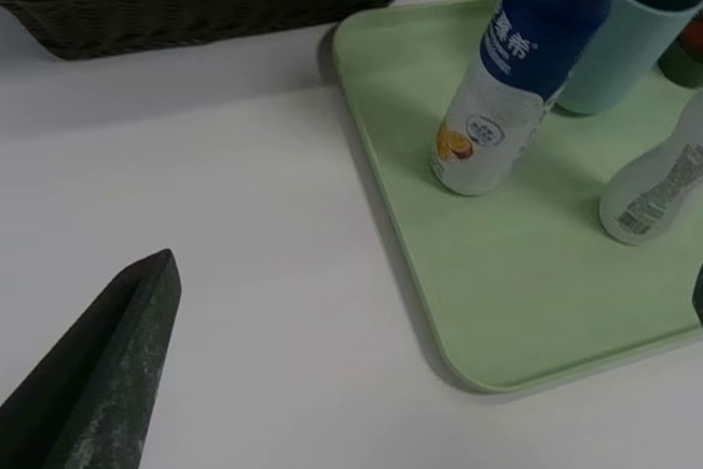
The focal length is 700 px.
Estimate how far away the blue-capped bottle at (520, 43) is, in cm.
32.9
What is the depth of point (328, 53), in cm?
45.8
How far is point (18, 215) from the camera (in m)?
0.377
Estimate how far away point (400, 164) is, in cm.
43.2
